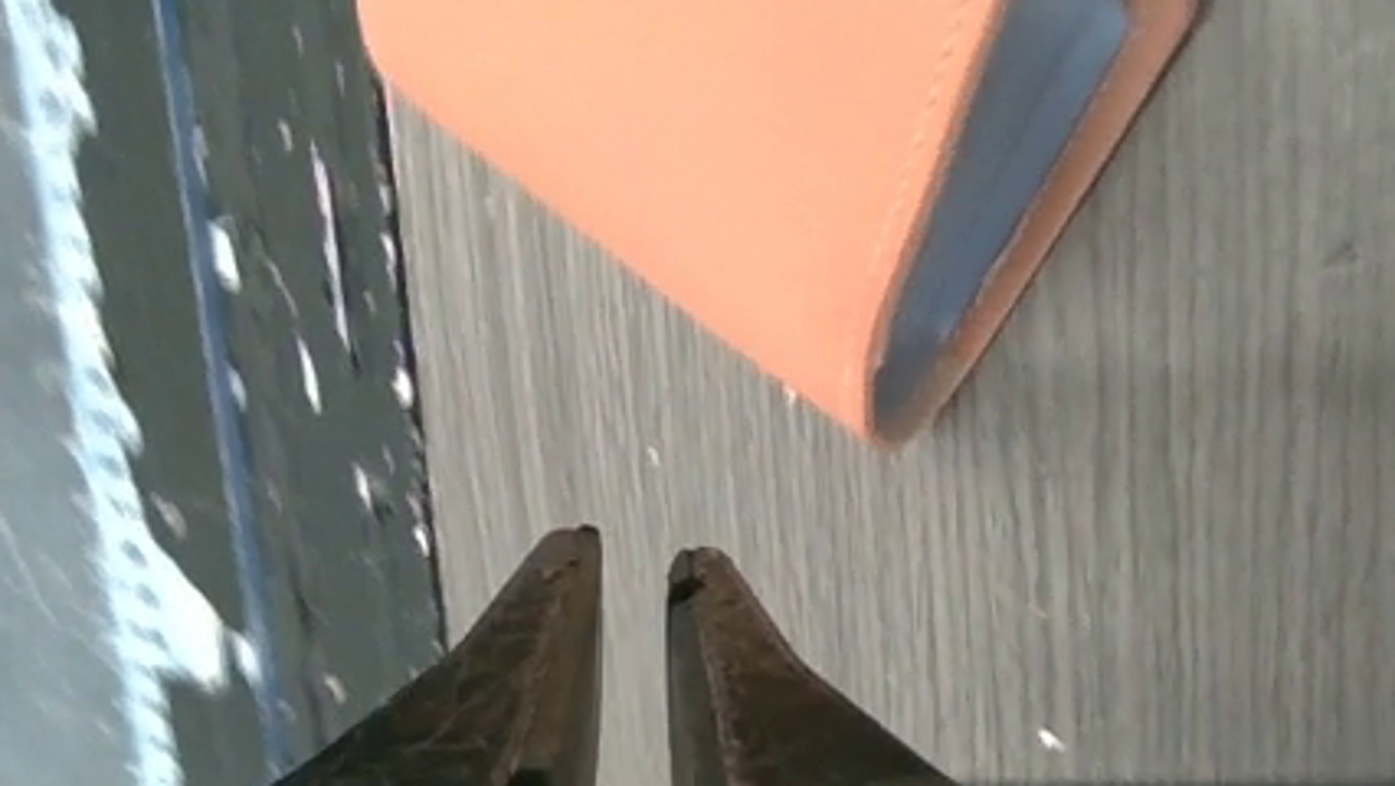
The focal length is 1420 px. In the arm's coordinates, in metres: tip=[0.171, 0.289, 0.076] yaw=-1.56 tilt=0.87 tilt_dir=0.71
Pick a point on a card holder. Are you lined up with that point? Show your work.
Card holder: at (794, 40)
Spot straight below the gripper: (905, 444)
Gap right in the image ≈ -0.002 m
Gap up in the image ≈ 0.055 m
Image right, in the arm's axes = (cos(yaw), sin(yaw)) = (cos(-1.56), sin(-1.56)) = (0.011, -1.000)
Image up, in the arm's axes = (-sin(yaw), cos(yaw)) = (1.000, 0.011)
Move = gap right * image right + gap up * image up = -0.002 * (0.011, -1.000) + 0.055 * (1.000, 0.011) = (0.055, 0.003) m
New position = tip + move = (0.171, 0.289) + (0.055, 0.003) = (0.226, 0.292) m
Distance to move = sqrt(0.055^2 + 0.003^2) = 0.055 m
Lined up (within 0.02 m)? 0.055 >= 0.02, so no
